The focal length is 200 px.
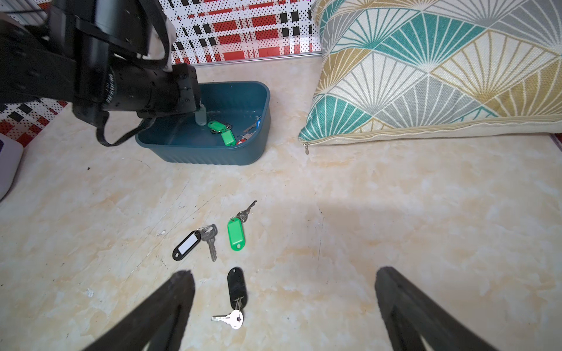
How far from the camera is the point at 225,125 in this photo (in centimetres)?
43.4

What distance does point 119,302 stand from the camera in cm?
27.8

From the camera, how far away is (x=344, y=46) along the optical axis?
284 mm

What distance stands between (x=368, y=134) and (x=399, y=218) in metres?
0.12

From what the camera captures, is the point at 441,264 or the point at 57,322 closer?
the point at 441,264

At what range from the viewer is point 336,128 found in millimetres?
273

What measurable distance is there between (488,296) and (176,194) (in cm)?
46.4

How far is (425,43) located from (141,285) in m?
0.49

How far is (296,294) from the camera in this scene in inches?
9.97

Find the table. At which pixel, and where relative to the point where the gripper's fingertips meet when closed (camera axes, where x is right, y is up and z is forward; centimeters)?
(395, 197), offset (17.1, 1.5, 20.6)

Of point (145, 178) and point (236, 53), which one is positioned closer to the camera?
point (145, 178)

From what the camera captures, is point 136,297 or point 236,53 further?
point 236,53

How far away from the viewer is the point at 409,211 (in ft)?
0.94

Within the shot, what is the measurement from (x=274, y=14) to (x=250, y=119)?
12.11 inches

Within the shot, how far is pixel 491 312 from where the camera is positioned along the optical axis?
0.713 feet

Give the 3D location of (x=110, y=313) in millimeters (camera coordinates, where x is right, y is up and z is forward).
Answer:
(-239, -183, 272)

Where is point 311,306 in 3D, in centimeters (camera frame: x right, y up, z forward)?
(3.5, -15.5, 24.5)

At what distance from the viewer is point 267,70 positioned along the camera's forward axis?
53.2cm
